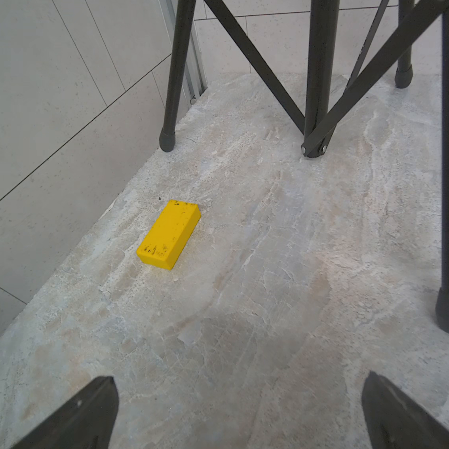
What depth does the camera see the yellow block at?
a) 8.9 inches b) 4.6 inches
a
How far does the yellow block sit to either side of the jaws?
a) left by 2.4 inches b) right by 2.4 inches
a
